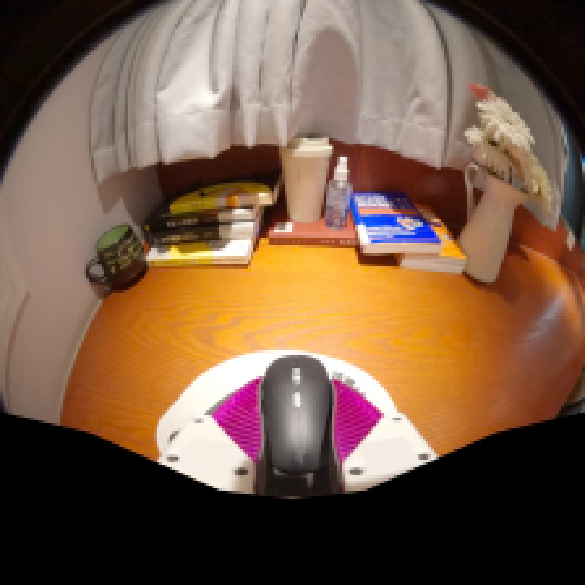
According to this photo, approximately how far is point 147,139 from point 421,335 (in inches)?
18.62

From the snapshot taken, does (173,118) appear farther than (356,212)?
No

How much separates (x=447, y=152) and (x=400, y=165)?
0.14 meters

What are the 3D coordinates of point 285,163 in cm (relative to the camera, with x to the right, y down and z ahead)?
(-1.2, -21.7, 34.3)

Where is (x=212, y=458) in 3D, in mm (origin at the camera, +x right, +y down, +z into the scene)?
(-31, 63, 65)

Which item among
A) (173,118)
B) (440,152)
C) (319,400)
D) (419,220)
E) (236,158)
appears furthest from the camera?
(236,158)

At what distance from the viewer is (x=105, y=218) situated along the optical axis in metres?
0.31

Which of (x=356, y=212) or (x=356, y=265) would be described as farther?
(x=356, y=212)

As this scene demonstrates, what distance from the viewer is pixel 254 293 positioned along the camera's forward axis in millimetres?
335

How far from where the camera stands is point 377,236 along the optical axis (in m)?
0.35

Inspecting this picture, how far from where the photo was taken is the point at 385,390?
0.752 feet

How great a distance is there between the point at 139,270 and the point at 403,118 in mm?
551

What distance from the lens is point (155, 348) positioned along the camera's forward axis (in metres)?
0.27

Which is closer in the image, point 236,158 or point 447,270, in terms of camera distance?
point 447,270

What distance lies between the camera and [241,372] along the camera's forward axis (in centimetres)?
24.8

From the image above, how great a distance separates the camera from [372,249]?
34.7 cm

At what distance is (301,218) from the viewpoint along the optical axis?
41.8 centimetres

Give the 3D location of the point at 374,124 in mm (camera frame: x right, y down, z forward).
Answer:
(163, -334, 340)

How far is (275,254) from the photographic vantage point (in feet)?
1.31

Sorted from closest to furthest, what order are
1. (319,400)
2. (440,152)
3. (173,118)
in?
1. (319,400)
2. (173,118)
3. (440,152)

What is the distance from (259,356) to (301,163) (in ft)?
0.98

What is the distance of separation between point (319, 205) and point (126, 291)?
1.316ft

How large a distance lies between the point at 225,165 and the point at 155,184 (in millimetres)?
197
